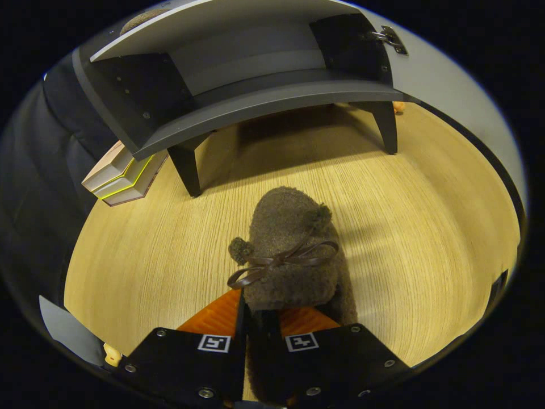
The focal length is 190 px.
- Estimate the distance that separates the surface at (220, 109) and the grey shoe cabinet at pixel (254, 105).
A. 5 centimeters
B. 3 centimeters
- A
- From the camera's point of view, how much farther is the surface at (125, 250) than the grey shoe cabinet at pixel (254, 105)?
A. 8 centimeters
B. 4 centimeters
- A
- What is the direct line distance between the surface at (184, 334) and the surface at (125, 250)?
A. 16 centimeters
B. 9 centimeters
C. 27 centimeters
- C
